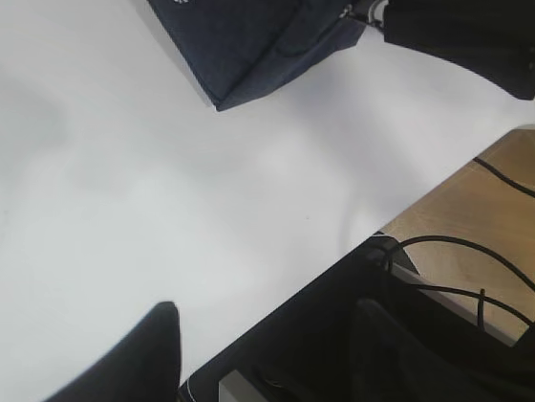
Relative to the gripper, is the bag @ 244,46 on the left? yes
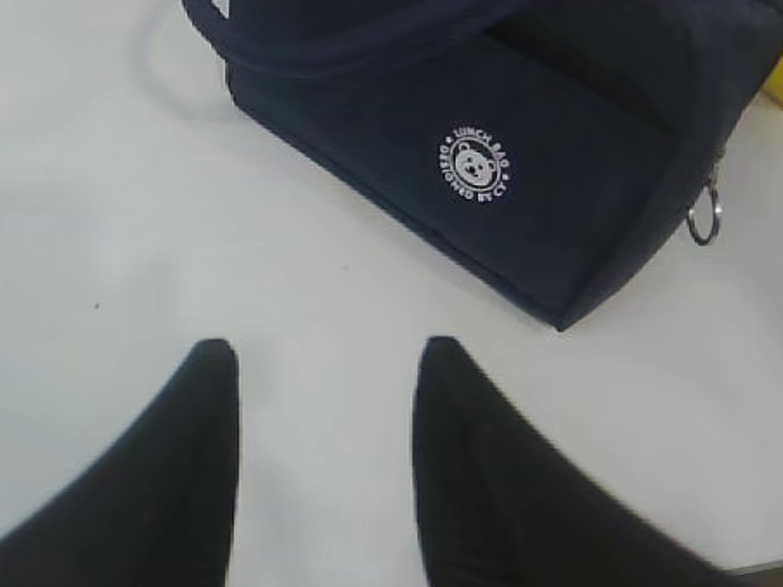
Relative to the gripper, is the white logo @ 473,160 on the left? no
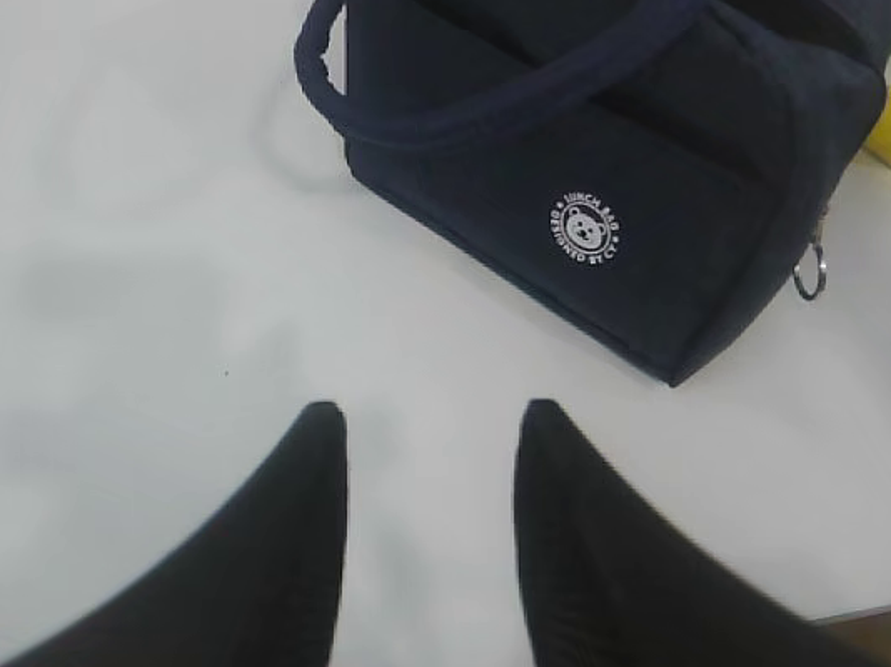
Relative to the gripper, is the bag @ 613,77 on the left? no
